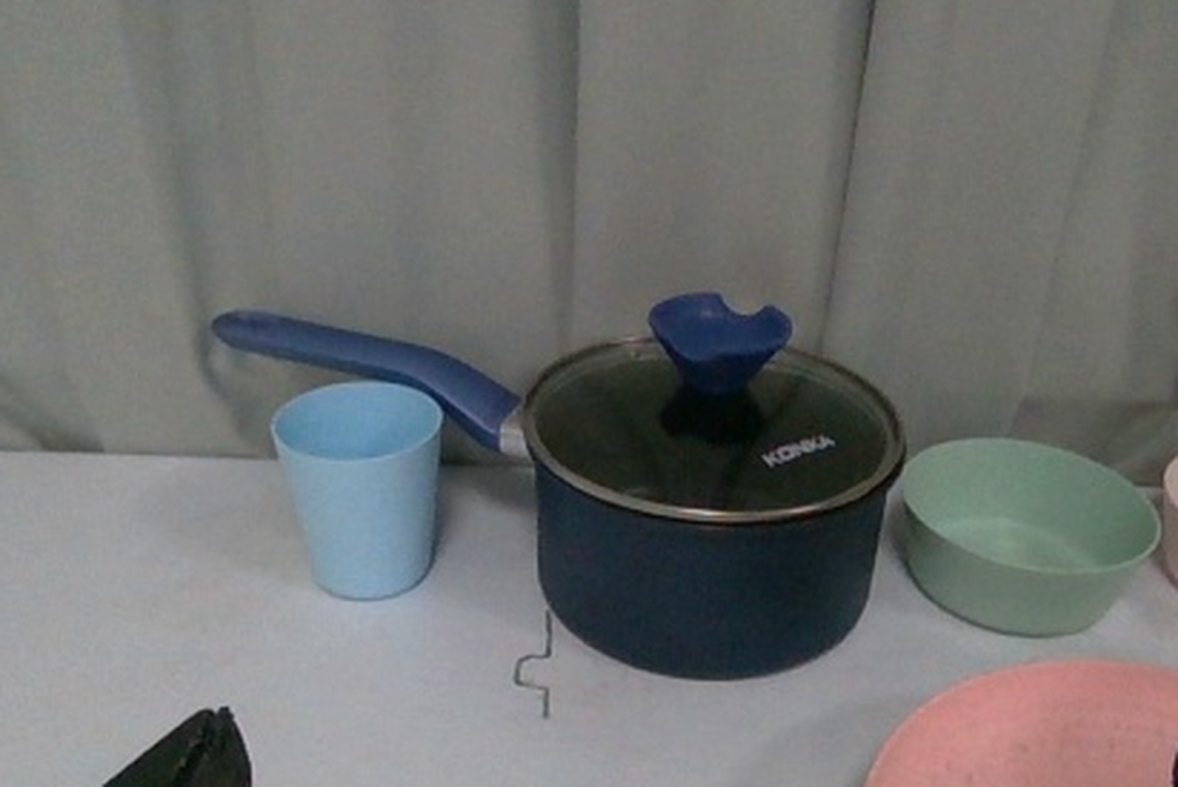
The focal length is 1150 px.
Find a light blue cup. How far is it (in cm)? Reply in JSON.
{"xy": [375, 479], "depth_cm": 49.5}
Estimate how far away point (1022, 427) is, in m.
0.617
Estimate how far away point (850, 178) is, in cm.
52.8
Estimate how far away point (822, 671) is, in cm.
50.4
